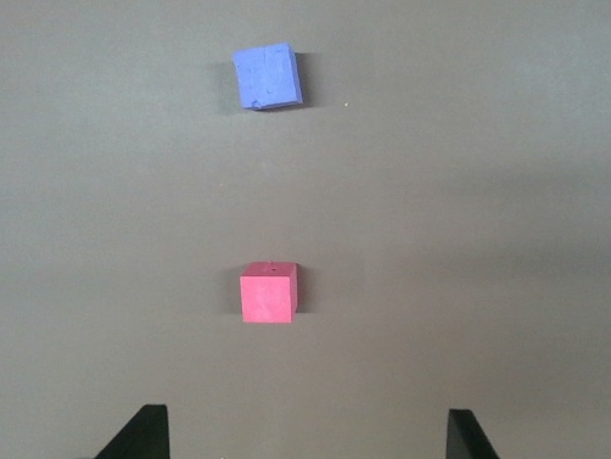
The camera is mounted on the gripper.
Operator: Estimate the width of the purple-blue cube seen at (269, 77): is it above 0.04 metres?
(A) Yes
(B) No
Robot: A
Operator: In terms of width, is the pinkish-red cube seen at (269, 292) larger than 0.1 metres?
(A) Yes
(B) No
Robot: B
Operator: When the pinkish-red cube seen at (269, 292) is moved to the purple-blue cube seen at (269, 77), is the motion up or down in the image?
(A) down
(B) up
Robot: B
